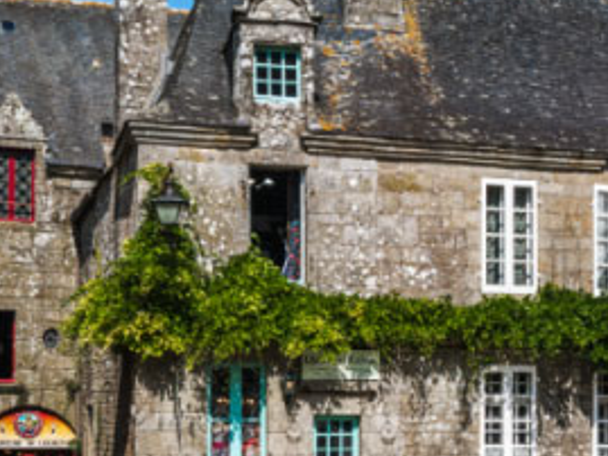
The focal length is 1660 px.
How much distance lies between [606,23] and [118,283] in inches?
363

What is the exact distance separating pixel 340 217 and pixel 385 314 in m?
1.44

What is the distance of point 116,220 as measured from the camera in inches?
910

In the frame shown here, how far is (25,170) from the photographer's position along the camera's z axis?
30.9m

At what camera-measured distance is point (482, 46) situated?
24600mm

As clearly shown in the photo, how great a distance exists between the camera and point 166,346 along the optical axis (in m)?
21.1

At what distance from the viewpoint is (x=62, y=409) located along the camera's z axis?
3065 cm

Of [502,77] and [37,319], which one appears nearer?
[502,77]

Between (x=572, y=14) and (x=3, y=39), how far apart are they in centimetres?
1268

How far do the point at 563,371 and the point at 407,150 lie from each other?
368 centimetres

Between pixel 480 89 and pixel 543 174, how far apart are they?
1.81 m

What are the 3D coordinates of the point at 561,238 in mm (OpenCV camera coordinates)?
(3556, 132, 22564)

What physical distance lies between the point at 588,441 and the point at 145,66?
7885 millimetres

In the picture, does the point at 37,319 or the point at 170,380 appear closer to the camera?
the point at 170,380

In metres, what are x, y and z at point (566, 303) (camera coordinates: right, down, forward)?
(3.53, 1.01, 21.99)

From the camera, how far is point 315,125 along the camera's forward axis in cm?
2213

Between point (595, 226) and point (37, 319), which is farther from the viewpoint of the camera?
point (37, 319)

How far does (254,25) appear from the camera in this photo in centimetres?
2221

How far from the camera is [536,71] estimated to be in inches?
960

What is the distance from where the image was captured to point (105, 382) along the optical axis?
27.1 metres

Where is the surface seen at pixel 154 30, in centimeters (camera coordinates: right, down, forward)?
(-196, -270, 2349)
